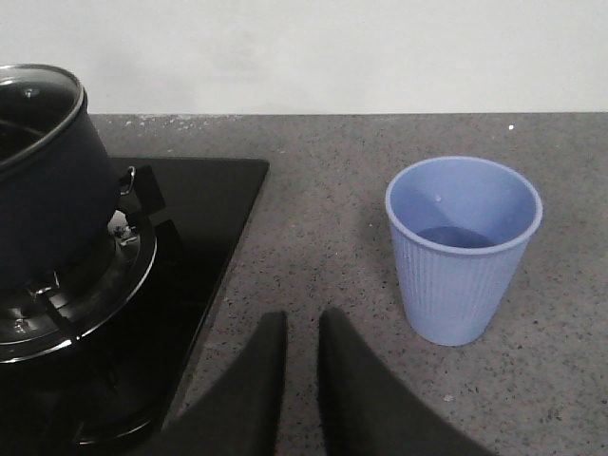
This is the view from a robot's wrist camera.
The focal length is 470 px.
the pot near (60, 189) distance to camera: 0.294 meters
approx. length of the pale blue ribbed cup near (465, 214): 0.111 meters
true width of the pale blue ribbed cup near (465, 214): 0.076 meters
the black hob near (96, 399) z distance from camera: 0.075 meters
